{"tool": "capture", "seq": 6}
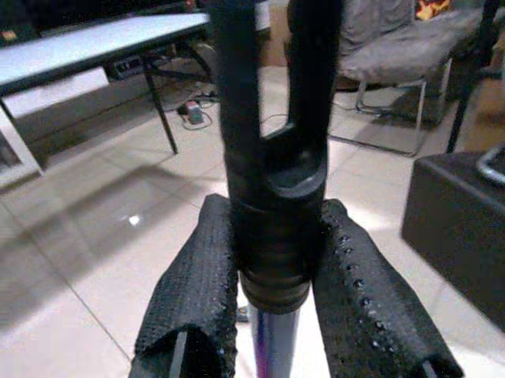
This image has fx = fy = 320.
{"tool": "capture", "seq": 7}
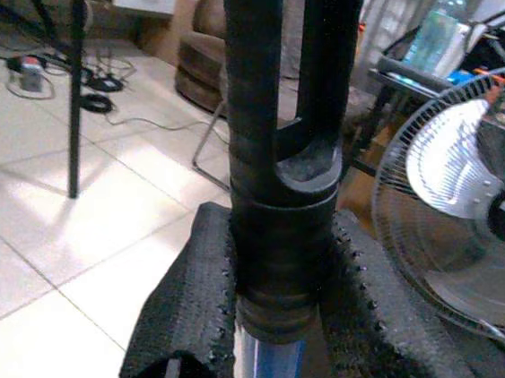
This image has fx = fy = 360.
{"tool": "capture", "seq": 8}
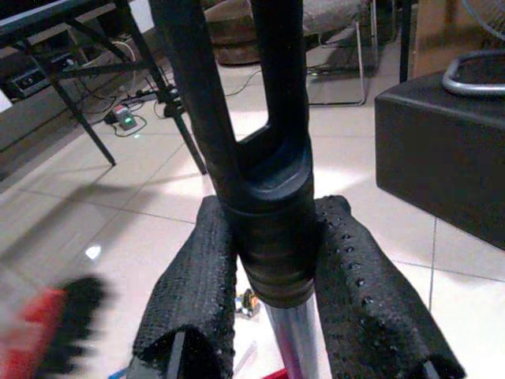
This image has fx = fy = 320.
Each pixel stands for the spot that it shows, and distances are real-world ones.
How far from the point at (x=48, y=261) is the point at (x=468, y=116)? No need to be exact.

51 inches.

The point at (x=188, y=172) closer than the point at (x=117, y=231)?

Nope.

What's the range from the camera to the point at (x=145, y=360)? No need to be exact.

2 inches.

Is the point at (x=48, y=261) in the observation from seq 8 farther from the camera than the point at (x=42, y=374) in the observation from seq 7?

Yep.

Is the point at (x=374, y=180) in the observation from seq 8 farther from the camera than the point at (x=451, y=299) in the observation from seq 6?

Yep.

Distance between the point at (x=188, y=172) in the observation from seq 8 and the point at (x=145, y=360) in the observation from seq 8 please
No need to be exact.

50 inches.

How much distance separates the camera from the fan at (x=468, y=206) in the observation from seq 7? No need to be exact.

23 inches.

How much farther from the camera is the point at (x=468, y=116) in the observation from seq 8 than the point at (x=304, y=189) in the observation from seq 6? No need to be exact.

23 inches.

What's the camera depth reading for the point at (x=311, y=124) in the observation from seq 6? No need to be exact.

3 inches.

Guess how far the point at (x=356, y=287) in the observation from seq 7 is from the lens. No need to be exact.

3 inches.

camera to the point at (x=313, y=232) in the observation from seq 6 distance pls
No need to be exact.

3 inches.

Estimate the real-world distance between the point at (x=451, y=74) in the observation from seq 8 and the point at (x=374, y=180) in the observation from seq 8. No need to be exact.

14 inches.

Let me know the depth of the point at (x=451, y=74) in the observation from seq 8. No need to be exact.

28 inches.

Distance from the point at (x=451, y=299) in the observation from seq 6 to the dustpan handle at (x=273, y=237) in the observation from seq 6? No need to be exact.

38 inches.

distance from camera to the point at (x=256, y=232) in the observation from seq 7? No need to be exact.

3 inches.

